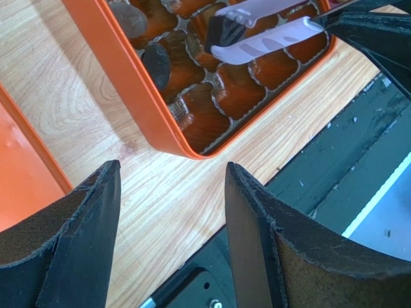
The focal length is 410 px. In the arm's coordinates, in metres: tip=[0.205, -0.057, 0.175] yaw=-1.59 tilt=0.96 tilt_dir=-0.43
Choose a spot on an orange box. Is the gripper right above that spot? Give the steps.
Orange box: at (111, 34)
Spot straight below the gripper: (59, 143)
Offset right in the picture ≈ 0.021 m
Offset up in the picture ≈ 0.072 m
Picture right, in the arm's axes = (cos(yaw), sin(yaw)) = (cos(-1.59), sin(-1.59)) = (-0.019, -1.000)
Picture up, in the arm's axes = (-sin(yaw), cos(yaw)) = (1.000, -0.019)
Move = offset right × picture right + offset up × picture up = 0.021 × (-0.019, -1.000) + 0.072 × (1.000, -0.019) = (0.072, -0.022) m
Target = tip + move = (0.205, -0.057) + (0.072, -0.022) = (0.277, -0.079) m
Length of the move = √(0.072² + (-0.022)²) = 0.075 m
Lined up (within 0.02 m)? 0.075 ≥ 0.02, so no
